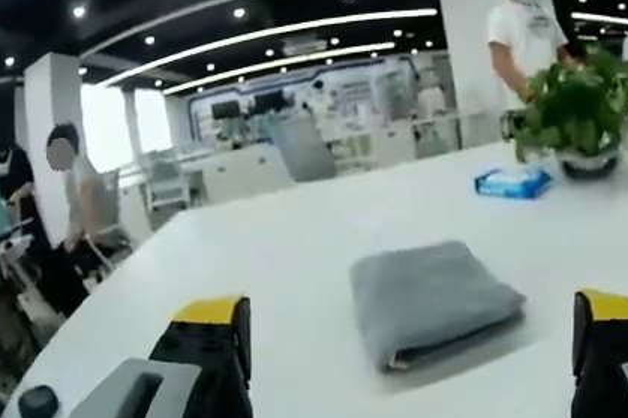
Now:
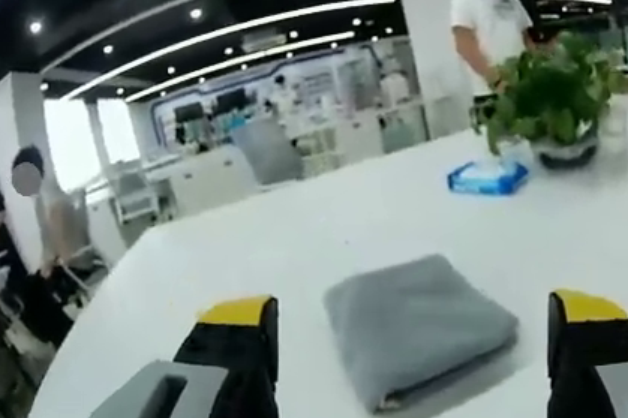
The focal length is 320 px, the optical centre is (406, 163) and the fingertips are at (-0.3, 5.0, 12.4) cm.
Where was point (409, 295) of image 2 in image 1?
[427, 272]
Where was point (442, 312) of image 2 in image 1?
[455, 286]
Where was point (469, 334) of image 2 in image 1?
[479, 306]
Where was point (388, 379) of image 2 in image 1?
[400, 341]
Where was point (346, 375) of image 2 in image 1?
[361, 338]
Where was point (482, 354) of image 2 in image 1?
[490, 325]
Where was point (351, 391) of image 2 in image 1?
[363, 353]
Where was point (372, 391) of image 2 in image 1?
[383, 352]
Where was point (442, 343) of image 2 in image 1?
[453, 313]
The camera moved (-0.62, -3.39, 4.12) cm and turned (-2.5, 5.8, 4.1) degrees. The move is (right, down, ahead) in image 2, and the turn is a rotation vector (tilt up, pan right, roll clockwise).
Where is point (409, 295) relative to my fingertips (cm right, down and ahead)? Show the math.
In image 1: (427, 272)
Lens distortion: too large to triangulate
Depth ~ 34.2 cm
Right of the camera ~ 0.4 cm
Down from the camera ~ 15.2 cm
From the fingertips = (right, down, depth) - fingertips = (0.4, 15.2, 34.2) - (-0.3, 5.0, 12.4) = (0.7, 10.2, 21.8) cm
Is that point where the fingertips would close? no
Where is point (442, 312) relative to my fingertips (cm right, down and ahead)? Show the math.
In image 1: (455, 286)
Lens distortion: too large to triangulate
Depth ~ 30.9 cm
Right of the camera ~ 3.8 cm
Down from the camera ~ 15.8 cm
From the fingertips = (right, down, depth) - fingertips = (3.8, 15.8, 30.9) - (-0.3, 5.0, 12.4) = (4.1, 10.8, 18.5) cm
Is that point where the fingertips would close? no
